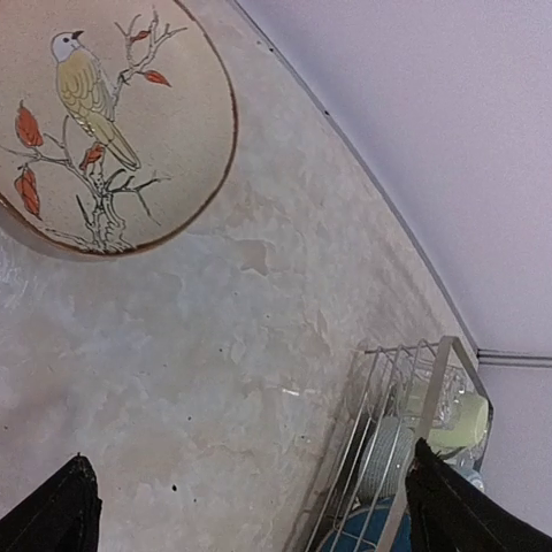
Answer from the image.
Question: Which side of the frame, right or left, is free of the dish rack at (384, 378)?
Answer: left

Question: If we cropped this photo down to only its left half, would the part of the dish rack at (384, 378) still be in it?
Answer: no

